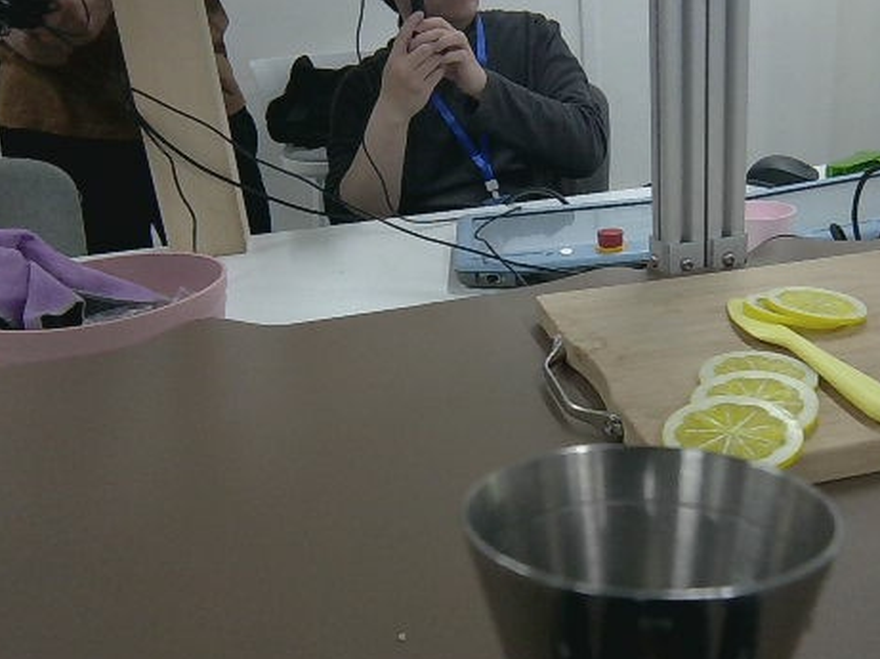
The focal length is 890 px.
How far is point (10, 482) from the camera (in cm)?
42.3
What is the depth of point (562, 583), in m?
0.154
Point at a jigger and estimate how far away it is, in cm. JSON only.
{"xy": [695, 541], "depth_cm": 20.7}
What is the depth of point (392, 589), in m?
0.335
